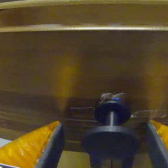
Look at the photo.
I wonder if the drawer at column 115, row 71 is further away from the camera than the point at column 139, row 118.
no

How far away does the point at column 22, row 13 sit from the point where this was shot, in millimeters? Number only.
320

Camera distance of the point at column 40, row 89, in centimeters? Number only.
14

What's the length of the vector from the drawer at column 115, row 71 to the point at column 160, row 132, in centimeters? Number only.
6

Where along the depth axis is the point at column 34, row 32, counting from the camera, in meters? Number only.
0.12

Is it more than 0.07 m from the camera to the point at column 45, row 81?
yes

